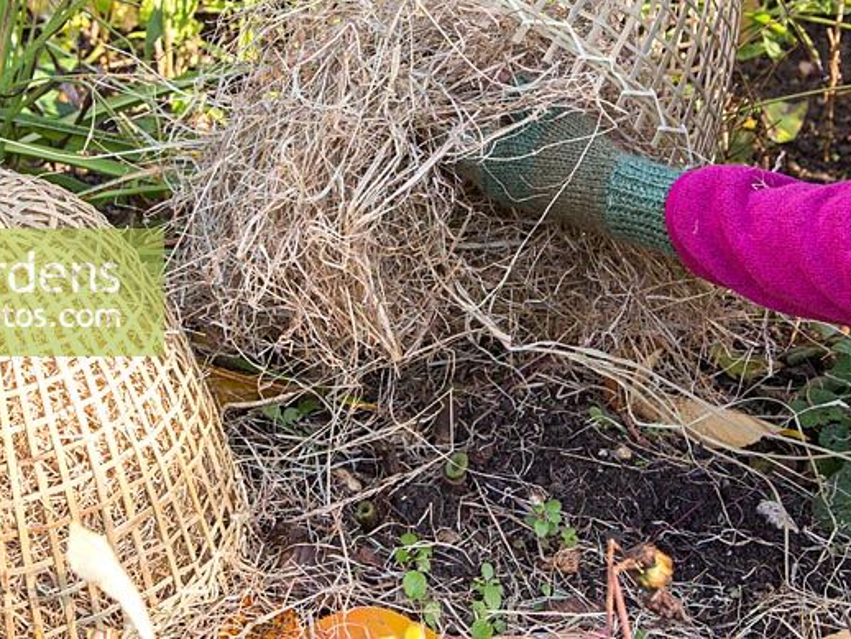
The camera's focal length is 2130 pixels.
How wide is the fallen brown leaf seen at (708, 421) from the gripper's point of view?

~0.03 m

The green fingerless glove seen at (577, 179) less wide than 0.2 m?

Yep

How much is the distance from the fallen brown leaf seen at (708, 421) to the green fingerless glove seen at (577, 179)?

~0.27 m

